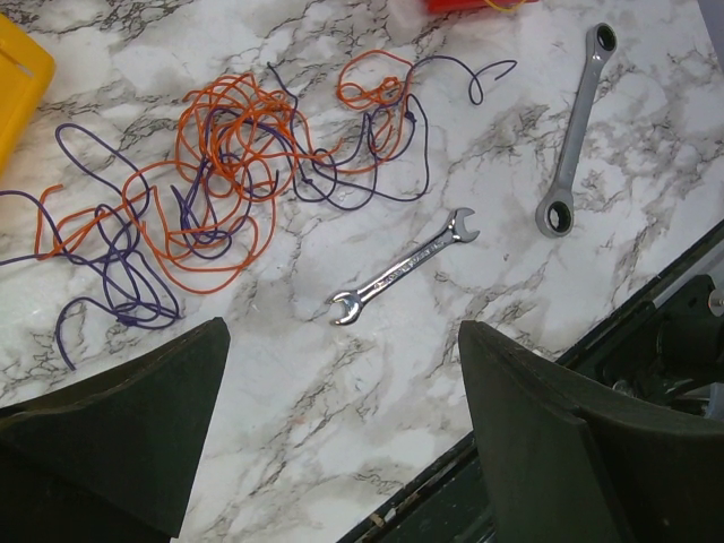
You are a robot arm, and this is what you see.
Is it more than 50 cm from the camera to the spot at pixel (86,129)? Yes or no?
no
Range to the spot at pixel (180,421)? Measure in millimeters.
108
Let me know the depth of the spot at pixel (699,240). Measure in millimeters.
497
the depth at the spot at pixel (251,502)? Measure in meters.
0.290
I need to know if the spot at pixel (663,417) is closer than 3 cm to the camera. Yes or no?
no
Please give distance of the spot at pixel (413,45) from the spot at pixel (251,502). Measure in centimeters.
36.3
